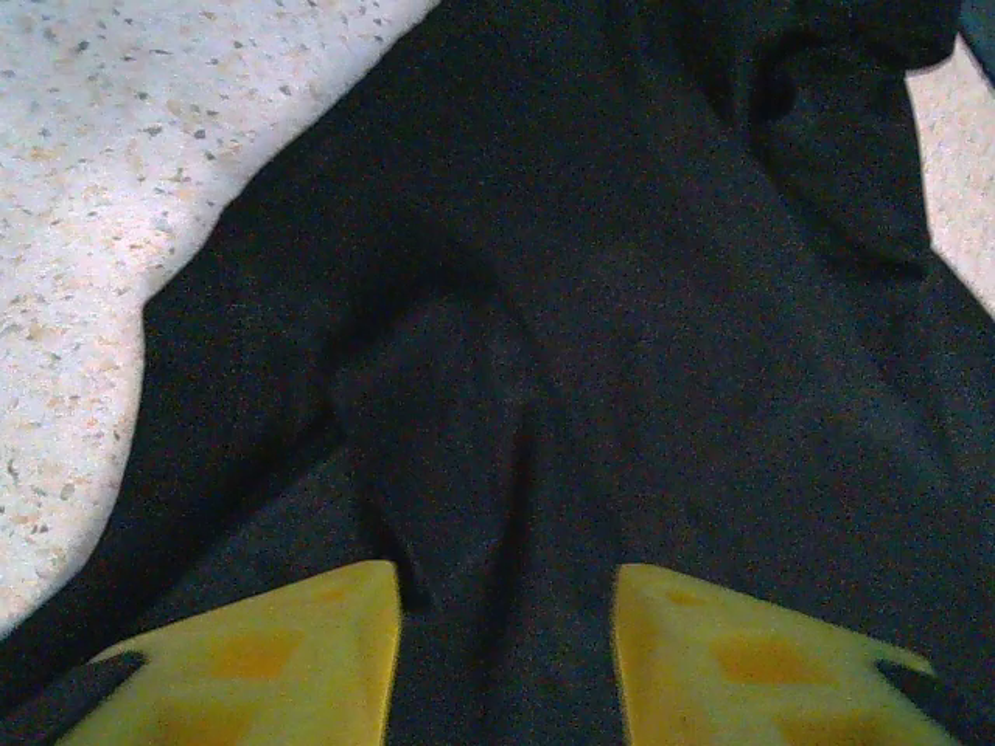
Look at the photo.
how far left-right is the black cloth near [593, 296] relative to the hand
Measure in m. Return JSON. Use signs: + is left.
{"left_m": -0.029}

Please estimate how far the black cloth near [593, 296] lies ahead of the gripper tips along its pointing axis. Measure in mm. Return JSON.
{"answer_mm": 132}

